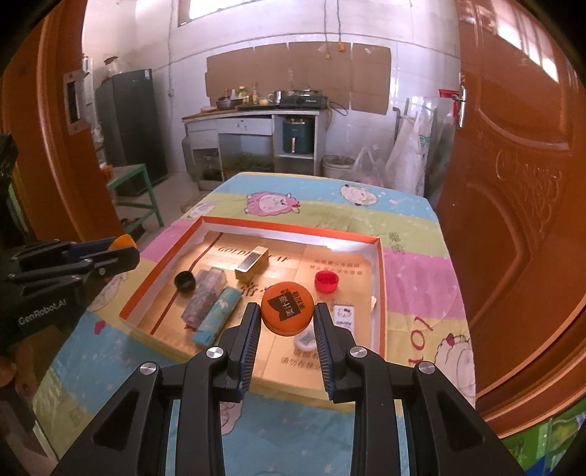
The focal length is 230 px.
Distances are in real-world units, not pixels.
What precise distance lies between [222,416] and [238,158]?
208.8 centimetres

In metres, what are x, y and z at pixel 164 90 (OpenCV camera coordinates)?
(-1.506, -1.946, 1.909)

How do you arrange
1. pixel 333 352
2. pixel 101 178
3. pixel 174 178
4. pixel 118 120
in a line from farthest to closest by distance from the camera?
pixel 174 178
pixel 118 120
pixel 101 178
pixel 333 352

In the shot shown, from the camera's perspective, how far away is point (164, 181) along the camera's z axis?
239.1 centimetres

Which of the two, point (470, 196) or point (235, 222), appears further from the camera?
point (470, 196)

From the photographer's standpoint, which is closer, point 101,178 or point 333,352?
point 333,352

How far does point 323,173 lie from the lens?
1763mm

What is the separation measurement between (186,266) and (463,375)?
401 millimetres

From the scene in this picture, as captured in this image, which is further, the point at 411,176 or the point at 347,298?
the point at 411,176

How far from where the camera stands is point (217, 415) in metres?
0.06

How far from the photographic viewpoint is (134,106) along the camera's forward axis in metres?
1.67

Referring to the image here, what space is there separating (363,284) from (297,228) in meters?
0.13

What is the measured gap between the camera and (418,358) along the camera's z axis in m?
0.20

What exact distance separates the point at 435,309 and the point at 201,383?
297 mm

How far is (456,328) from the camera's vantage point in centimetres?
22.2

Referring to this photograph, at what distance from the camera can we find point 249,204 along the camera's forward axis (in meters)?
0.47

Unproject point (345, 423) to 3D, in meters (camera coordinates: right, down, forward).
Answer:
(0.052, 0.158, 0.158)

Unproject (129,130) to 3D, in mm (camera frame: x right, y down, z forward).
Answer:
(-1739, -1313, 1736)

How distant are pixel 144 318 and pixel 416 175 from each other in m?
1.43

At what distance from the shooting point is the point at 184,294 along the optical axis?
0.913 ft

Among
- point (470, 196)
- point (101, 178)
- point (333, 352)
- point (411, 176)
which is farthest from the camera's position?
point (411, 176)

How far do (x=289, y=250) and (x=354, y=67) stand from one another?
6.424ft

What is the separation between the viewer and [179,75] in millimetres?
1776
